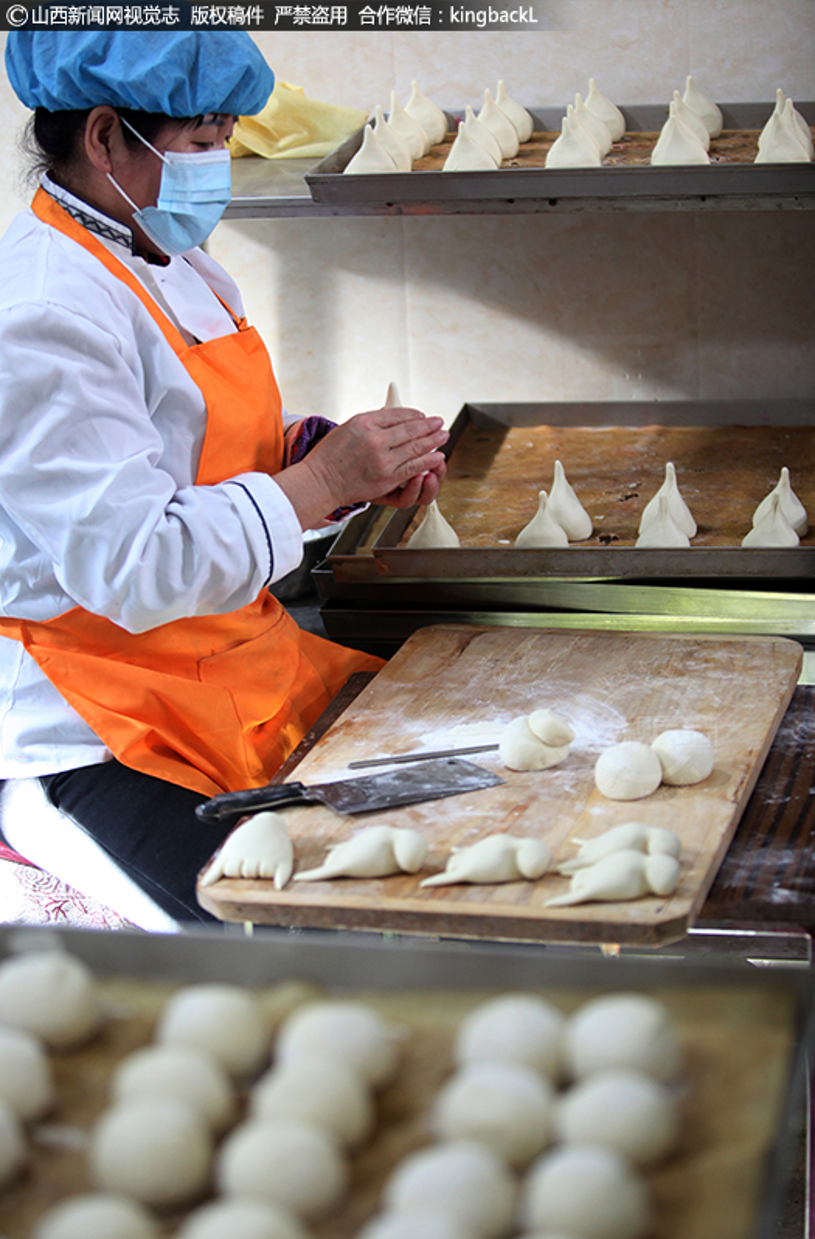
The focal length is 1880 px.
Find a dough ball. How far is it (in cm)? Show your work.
Location: (284, 1166)
Opposite edges: (221, 1149), (346, 1183)
Size in the image = √((346 − 221)² + (1183 − 1149)²) = 130 px
Actual size ≈ 7.7 cm
Distance = focal length × actual size / size in the image = 1880 × 7.7 / 130 = 111.4 cm
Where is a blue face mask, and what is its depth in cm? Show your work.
Location: (183, 197)
Opposite edges: (160, 249), (207, 151)
Size in the image = √((207 − 160)² + (249 − 151)²) = 109 px
Actual size ≈ 11.4 cm
Distance = focal length × actual size / size in the image = 1880 × 11.4 / 109 = 196.6 cm
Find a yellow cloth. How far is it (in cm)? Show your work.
Location: (294, 126)
Opposite edges: (233, 135), (367, 117)
Size in the image = √((367 − 233)² + (135 − 117)²) = 135 px
Actual size ≈ 20.2 cm
Distance = focal length × actual size / size in the image = 1880 × 20.2 / 135 = 281.3 cm
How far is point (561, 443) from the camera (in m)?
2.756
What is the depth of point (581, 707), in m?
1.924
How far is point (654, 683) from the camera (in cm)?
197.6
